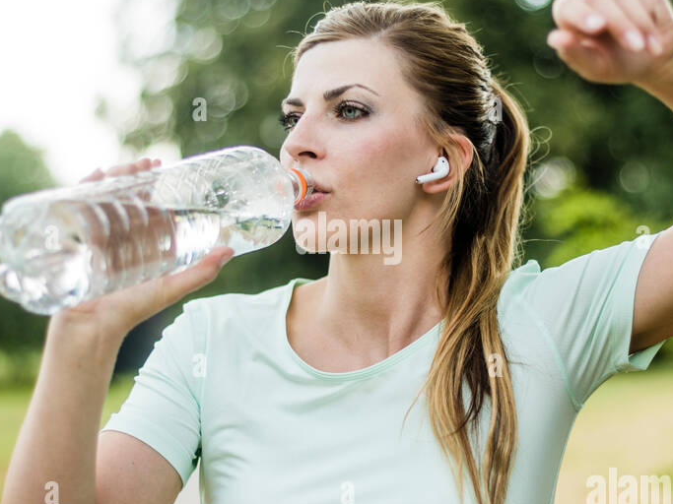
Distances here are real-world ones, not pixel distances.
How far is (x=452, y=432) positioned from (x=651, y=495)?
575cm

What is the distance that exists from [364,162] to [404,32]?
40cm

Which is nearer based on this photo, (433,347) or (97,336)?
(97,336)

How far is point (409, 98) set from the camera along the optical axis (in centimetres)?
245

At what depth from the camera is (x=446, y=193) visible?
254 cm

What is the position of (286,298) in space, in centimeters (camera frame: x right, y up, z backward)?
(-12, -11, -236)

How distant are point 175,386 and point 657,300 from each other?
3.31 feet

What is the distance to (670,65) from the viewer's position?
4.85 ft

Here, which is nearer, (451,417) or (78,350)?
(78,350)

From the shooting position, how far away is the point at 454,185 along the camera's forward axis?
2539 mm

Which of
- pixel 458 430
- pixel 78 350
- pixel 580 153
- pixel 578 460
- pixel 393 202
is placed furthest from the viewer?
pixel 580 153

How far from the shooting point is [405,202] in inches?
95.5

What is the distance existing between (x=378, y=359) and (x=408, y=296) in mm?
224

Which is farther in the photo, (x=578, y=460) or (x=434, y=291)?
(x=578, y=460)

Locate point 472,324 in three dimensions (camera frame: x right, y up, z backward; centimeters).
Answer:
(30, -16, -221)

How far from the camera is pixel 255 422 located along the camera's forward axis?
207 centimetres

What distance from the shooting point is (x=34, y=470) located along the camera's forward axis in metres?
1.68

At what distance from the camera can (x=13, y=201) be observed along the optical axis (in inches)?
68.8

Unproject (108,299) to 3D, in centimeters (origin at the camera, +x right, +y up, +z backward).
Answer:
(-38, -8, -167)

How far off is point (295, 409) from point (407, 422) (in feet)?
0.78

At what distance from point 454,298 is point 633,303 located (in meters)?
0.45

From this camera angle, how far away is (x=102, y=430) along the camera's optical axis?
200 cm

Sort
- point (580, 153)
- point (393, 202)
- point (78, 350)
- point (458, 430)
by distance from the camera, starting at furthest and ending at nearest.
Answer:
1. point (580, 153)
2. point (393, 202)
3. point (458, 430)
4. point (78, 350)
